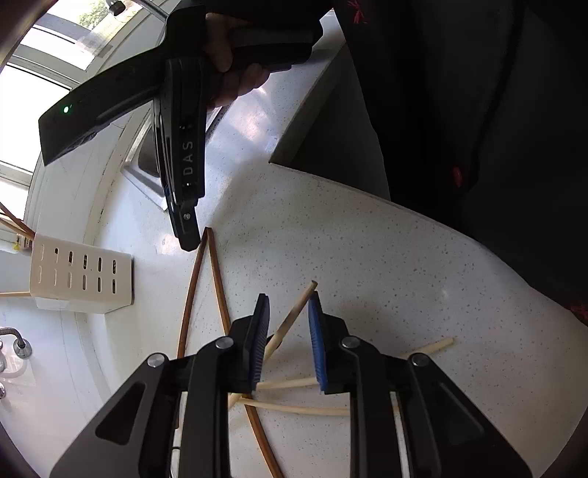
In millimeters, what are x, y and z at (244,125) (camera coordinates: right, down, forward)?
(-48, -127, 210)

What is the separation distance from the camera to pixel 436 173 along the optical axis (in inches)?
4.61

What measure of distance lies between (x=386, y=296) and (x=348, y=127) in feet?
0.441

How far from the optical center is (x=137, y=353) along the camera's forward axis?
24.6 cm

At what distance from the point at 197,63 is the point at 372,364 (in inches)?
5.86

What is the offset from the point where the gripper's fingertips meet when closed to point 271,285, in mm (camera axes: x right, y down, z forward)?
(-14, -8, 28)

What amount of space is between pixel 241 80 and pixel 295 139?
0.074 m

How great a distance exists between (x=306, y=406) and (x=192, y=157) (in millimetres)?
174

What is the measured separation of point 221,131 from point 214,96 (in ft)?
0.343

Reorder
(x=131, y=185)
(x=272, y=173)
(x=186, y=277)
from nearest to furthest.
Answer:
(x=272, y=173) → (x=186, y=277) → (x=131, y=185)

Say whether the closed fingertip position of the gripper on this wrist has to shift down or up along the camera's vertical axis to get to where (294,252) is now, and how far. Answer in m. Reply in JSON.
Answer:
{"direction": "up", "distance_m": 0.031}

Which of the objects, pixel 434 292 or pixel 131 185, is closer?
pixel 434 292

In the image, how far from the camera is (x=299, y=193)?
0.528 feet

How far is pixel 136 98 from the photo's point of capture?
8.7cm

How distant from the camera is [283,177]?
17.1cm

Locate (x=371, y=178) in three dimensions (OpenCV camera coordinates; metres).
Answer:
(0.055, -0.046, 0.141)

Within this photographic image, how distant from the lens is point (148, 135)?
425mm

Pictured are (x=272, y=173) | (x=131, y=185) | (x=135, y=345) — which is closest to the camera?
(x=272, y=173)

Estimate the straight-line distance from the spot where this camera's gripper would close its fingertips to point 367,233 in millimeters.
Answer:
64

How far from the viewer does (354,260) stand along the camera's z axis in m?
0.134

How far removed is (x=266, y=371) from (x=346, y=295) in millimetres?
81

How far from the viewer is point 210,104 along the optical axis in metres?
0.135

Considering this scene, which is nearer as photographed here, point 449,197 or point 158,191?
point 449,197

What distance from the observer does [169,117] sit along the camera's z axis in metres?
0.090

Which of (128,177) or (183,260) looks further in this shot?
(128,177)

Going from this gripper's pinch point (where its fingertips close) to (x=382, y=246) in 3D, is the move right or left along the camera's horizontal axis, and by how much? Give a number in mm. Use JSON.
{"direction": "right", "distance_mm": 54}

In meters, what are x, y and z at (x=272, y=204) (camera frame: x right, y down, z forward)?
(-0.014, -0.033, 0.171)
